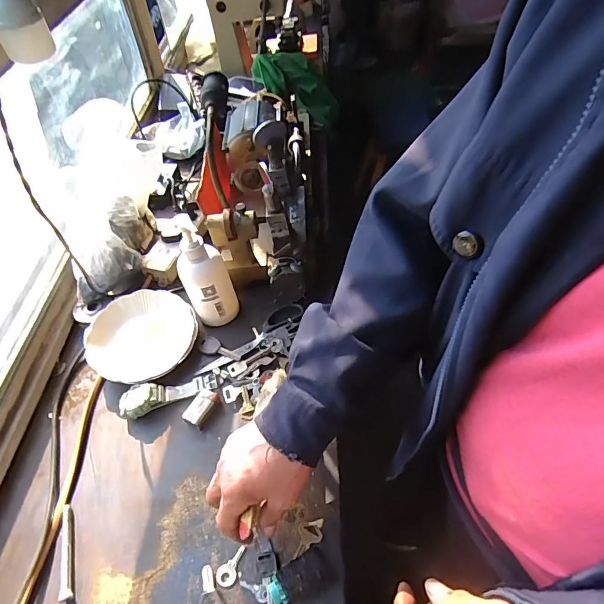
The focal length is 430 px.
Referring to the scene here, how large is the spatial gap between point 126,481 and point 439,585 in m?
0.348

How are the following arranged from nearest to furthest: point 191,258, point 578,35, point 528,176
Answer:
point 578,35, point 528,176, point 191,258

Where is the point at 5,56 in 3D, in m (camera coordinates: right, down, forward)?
(-0.330, -0.273, 0.482)

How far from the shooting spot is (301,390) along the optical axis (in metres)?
0.396

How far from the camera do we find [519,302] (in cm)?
23.9

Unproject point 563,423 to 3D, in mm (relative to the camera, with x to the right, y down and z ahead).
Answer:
(144, 67, 238)

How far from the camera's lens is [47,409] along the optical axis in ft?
1.827

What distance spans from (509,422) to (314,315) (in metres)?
0.197

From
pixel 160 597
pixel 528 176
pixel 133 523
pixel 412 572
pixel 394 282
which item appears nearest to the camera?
pixel 528 176

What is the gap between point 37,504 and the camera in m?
0.481

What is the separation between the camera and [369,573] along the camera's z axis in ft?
3.302

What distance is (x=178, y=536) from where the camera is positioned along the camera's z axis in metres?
0.446

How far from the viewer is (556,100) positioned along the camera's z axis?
0.217 m

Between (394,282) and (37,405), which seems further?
(37,405)

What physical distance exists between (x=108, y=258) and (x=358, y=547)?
0.885m

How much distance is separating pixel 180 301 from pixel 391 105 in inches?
51.13

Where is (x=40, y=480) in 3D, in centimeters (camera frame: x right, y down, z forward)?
(-30.0, 20.4, 49.6)

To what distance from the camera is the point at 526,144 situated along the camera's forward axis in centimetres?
23.7

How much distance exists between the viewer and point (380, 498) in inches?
43.61

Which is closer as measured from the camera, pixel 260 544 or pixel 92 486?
pixel 260 544

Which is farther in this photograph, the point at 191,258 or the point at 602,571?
the point at 191,258

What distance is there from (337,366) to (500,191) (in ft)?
0.632

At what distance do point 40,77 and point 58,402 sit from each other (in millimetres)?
429
